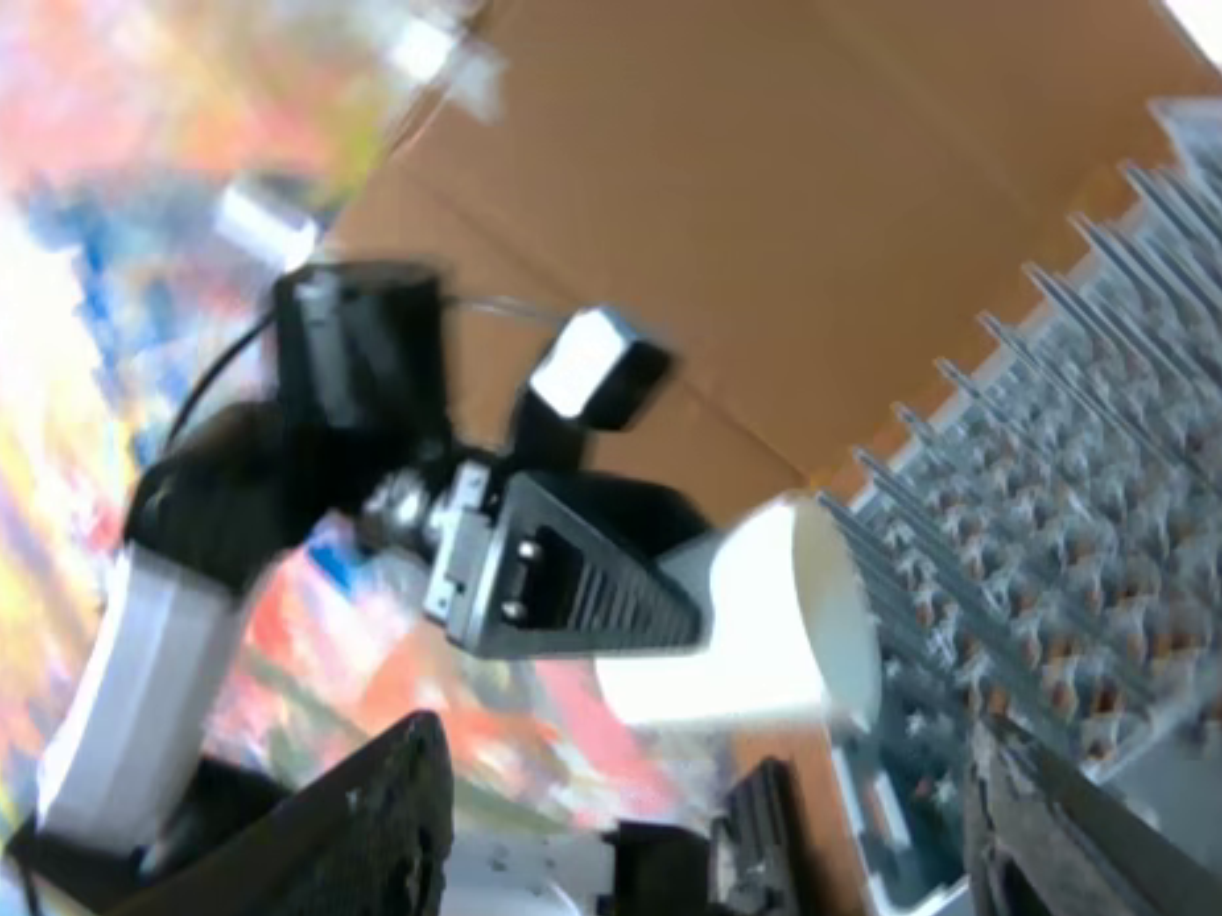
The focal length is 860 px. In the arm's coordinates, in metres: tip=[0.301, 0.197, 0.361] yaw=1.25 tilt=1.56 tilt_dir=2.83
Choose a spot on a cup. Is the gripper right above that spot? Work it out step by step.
Cup: at (756, 637)
Going straight down, the gripper lands: below the picture
Error right in the picture ≈ -0.061 m
Error up in the picture ≈ 0.155 m
Picture right, in the arm's axes = (cos(yaw), sin(yaw)) = (cos(1.25), sin(1.25)) = (0.315, 0.949)
Picture up, in the arm's axes = (-sin(yaw), cos(yaw)) = (-0.949, 0.315)
Move = error right * picture right + error up * picture up = -0.061 * (0.315, 0.949) + 0.155 * (-0.949, 0.315) = (-0.166, -0.009) m
Target = tip + move = (0.301, 0.197) + (-0.166, -0.009) = (0.135, 0.188) m
Length of the move = sqrt((-0.166)^2 + (-0.009)^2) = 0.166 m
Lined up (within 0.02 m)? 0.166 >= 0.02, so no
